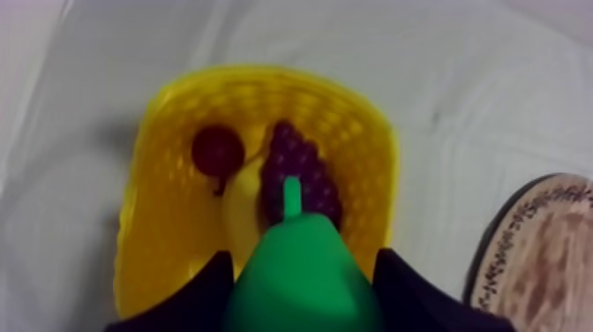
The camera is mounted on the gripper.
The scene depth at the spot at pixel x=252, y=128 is 33.6 cm.
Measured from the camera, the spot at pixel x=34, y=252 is 33.2 cm away.
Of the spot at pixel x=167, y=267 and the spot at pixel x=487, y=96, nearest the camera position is the spot at pixel x=167, y=267.
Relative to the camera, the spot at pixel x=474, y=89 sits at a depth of 37.6 cm.
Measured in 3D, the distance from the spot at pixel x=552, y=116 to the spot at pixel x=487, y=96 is 12.7 cm.
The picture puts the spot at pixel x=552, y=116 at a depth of 38.2 cm.
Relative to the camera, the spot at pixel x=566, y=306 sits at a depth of 34.6 cm.
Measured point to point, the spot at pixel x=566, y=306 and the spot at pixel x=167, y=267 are 52.0 cm apart.
